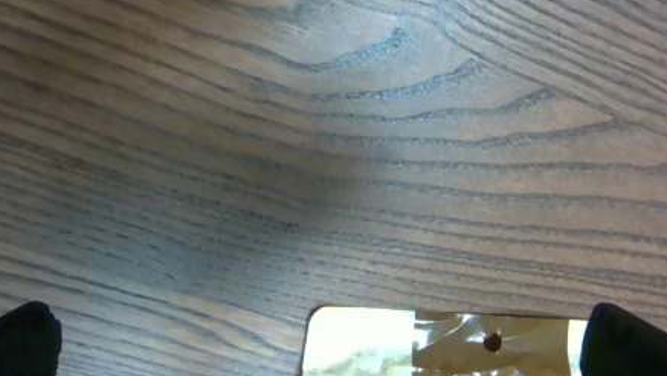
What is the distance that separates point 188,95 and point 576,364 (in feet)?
0.453

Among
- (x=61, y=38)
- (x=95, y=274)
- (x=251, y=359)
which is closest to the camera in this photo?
(x=61, y=38)

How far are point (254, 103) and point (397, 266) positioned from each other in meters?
0.087

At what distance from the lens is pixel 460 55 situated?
18.0cm

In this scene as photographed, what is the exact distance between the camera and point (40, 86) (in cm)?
16.2

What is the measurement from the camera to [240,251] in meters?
0.192

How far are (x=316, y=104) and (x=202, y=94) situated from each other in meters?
0.041

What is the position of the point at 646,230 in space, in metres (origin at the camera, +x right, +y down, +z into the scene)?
(0.133, 0.018, 0.217)

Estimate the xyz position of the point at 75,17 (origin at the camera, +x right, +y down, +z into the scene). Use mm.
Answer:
(-86, -56, 157)

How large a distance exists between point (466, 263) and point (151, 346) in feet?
0.432

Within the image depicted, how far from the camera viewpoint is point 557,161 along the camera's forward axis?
0.200 m

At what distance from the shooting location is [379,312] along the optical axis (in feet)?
0.687

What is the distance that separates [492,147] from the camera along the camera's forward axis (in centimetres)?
19.4

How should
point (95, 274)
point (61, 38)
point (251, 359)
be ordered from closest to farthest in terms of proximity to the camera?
point (61, 38) → point (95, 274) → point (251, 359)

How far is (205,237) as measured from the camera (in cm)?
18.8

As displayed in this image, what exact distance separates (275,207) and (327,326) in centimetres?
5.6

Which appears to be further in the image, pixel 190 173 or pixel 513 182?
pixel 513 182

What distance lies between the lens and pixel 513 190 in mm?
201

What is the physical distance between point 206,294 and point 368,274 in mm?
65

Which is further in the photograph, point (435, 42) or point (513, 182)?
point (513, 182)

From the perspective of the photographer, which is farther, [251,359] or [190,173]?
[251,359]

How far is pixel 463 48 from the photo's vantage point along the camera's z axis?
0.180 meters

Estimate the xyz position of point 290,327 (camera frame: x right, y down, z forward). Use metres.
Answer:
(-0.018, 0.057, 0.206)
